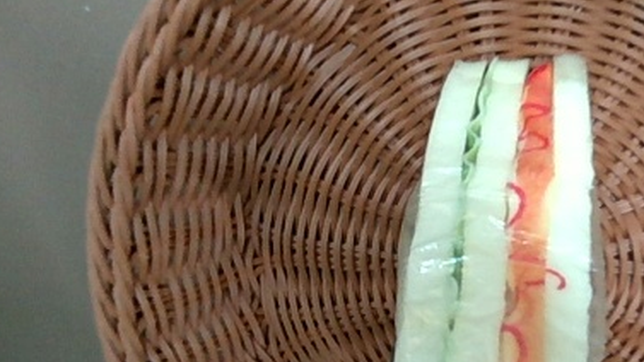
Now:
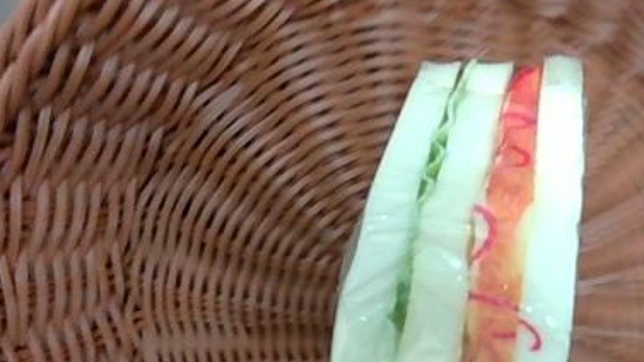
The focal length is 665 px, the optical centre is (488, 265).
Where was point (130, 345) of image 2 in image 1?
[249, 290]
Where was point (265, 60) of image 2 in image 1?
[374, 23]
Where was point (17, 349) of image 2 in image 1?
[160, 286]
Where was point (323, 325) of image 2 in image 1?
hidden
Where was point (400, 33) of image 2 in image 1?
out of view
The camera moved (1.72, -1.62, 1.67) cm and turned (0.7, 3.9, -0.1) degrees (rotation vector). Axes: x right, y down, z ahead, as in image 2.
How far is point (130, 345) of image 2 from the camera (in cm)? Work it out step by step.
Same point in image 1: (249, 290)
Lens distortion: small
Without the rotation = (249, 290) rotated by (-0.7, -3.9, 0.1) degrees = (196, 298)
Parallax in x = 196 - 130 = 66 px
Pixels from centre = 196 - 488 = -292 px
Depth = (focal length * move right - pixels from centre * move ahead) / parallax = (665 * 1.72 - (-292) * 1.67) / 66 = (1143.8 - (-487.64)) / 66 = 1631.44 / 66 = 24.7 cm
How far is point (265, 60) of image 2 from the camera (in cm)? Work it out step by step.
Same point in image 1: (374, 23)
Lens distortion: small
Without the rotation = (374, 23) rotated by (-0.7, -3.9, 0.1) degrees = (328, 29)
Parallax in x = 328 - 265 = 63 px
Pixels from centre = 328 - 488 = -160 px
Depth = (focal length * move right - pixels from centre * move ahead) / parallax = (665 * 1.72 - (-160) * 1.67) / 63 = (1143.8 - (-267.2)) / 63 = 1411 / 63 = 22.4 cm
